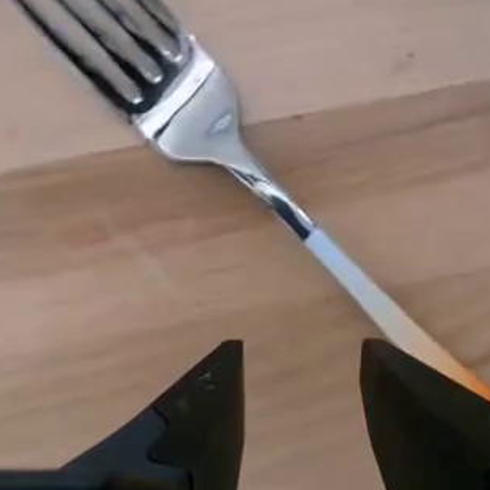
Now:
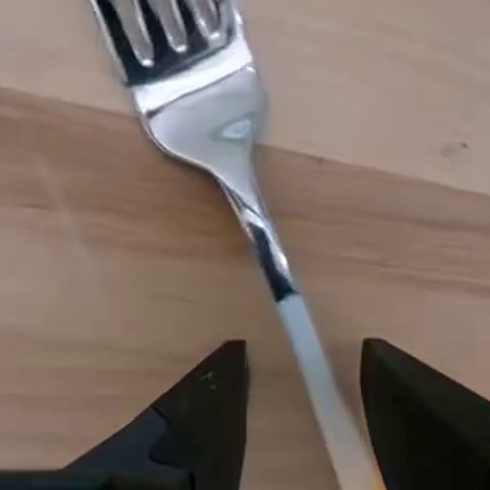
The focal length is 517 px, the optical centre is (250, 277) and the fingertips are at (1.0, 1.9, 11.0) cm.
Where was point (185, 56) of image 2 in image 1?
[163, 83]
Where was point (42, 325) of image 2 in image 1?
[140, 324]
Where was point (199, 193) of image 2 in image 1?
[214, 182]
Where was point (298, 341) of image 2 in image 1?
[337, 265]
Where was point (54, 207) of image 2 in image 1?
[114, 235]
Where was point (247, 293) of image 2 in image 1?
[282, 242]
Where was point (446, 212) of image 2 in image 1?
[417, 114]
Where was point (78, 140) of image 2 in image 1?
[113, 178]
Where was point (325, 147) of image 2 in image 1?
[298, 105]
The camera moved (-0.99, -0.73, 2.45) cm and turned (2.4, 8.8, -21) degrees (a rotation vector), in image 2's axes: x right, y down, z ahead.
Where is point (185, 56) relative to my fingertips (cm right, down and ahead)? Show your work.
In image 1: (163, 83)
Lens distortion: small
Corrected for the turn = (163, 83) rotated by (-2.4, -8.8, 21) degrees = (156, 69)
Parallax in x = 156 - 185 = -29 px
Pixels from centre = 156 - 250 = -94 px
Depth = (focal length * move right - pixels from centre * move ahead) / parallax = (517 * (-0.99) - (-94) * 2.45) / (-29) = (-511.83 - (-230.3)) / (-29) = -281.53 / (-29) = 9.7 cm
Right of the camera = (x - centre x) * depth / focal length = (185 - 250) * 9.7 / 517 = -1.2 cm
Down from the camera = (y - centre y) * depth / focal length = (56 - 277) * 9.7 / 517 = -4.1 cm
Offset = (right, down, depth) - fingertips = (-1.2, -4.1, 9.7) - (1.0, 1.9, 11.0) = (-2.2, -6.0, -1.3) cm
If I closed now, would that point be between the fingertips? no
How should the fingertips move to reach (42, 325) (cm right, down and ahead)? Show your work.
In image 1: (140, 324)
Lens distortion: small
Corrected for the turn = (140, 324) rotated by (-2.4, -8.8, 21) degrees = (40, 289)
Parallax in y = 289 - 325 = -36 px
Pixels from centre = 289 - 277 = 12 px
Depth = (focal length * move down - pixels from centre * move ahead) / parallax = (517 * (-0.73) - 12 * 2.45) / (-36) = (-377.41 - 29.4) / (-36) = -406.81 / (-36) = 11.3 cm
Right of the camera = (x - centre x) * depth / focal length = (42 - 250) * 11.3 / 517 = -4.5 cm
Down from the camera = (y - centre y) * depth / focal length = (325 - 277) * 11.3 / 517 = 1.0 cm
Offset = (right, down, depth) - fingertips = (-4.5, 1.0, 11.3) - (1.0, 1.9, 11.0) = (-5.5, -0.9, 0.3) cm
If I closed now, would that point be between the fingertips? no
